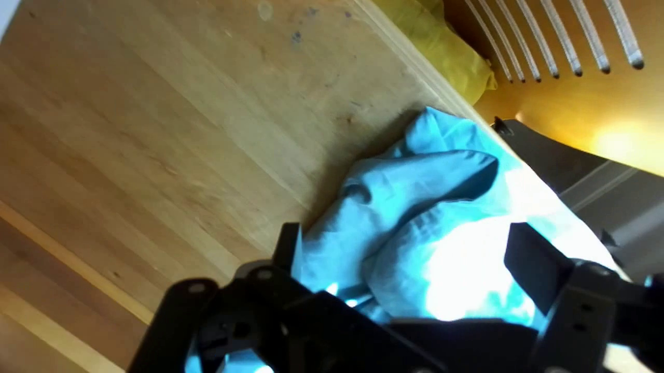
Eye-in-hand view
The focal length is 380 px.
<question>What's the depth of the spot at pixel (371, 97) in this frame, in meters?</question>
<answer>0.376 m</answer>
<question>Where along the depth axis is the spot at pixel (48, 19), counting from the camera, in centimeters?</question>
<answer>38.8 cm</answer>
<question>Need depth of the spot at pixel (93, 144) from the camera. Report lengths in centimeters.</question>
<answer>44.1 cm</answer>
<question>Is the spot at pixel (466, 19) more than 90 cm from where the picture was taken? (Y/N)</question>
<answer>N</answer>
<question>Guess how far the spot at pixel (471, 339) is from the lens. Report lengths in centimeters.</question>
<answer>9.0 cm</answer>
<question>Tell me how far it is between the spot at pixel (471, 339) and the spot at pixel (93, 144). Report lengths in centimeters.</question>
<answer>47.7 cm</answer>
